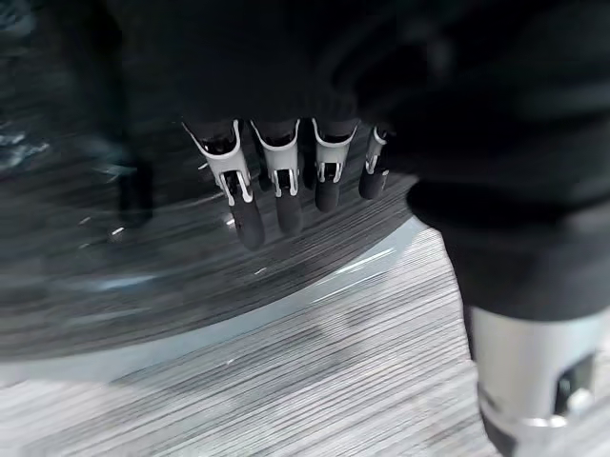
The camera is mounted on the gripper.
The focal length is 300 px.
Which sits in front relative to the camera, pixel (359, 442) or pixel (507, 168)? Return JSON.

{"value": "pixel (507, 168)"}

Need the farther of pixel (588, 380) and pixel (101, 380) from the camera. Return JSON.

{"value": "pixel (101, 380)"}

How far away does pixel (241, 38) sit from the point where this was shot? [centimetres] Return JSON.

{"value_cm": 7.2}

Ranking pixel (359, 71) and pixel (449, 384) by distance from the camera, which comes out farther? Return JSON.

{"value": "pixel (449, 384)"}

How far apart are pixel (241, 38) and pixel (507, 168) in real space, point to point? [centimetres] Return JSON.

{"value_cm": 7.3}

